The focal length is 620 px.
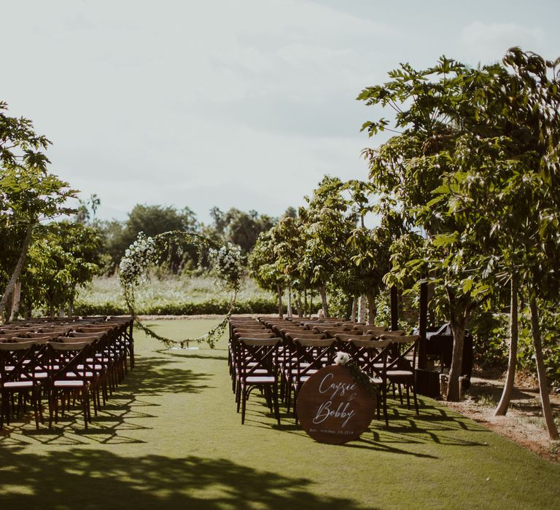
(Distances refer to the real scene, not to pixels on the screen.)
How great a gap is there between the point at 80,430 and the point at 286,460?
273 centimetres

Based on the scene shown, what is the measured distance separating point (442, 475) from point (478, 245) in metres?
2.80

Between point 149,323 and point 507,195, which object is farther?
point 149,323

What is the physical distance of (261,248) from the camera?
24.3 metres

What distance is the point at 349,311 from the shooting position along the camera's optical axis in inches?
830

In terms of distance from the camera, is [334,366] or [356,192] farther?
[356,192]

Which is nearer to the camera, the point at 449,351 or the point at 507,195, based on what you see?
the point at 507,195

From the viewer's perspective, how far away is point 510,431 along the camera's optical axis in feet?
24.5

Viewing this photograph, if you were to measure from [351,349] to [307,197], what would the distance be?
436 inches

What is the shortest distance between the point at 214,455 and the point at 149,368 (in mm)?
7488

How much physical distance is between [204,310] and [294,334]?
81.3ft

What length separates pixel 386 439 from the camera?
22.9ft

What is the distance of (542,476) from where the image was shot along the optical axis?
5.70 m

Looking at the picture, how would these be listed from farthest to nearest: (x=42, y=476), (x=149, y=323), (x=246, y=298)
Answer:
(x=246, y=298)
(x=149, y=323)
(x=42, y=476)

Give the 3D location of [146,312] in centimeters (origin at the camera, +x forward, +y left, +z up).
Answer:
(3203, 683, -298)

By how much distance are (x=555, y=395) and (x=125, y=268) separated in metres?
10.3

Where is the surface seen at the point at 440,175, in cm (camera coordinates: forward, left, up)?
(827, -212, 106)

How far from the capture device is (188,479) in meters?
5.37

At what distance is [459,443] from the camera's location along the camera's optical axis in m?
6.82

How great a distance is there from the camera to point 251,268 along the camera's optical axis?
86.1 feet

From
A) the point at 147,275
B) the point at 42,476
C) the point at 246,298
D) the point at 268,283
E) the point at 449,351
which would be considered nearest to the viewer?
the point at 42,476

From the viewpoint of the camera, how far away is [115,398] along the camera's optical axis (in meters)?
9.52

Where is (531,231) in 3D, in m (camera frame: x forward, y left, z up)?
(6.55, -2.64, 0.25)
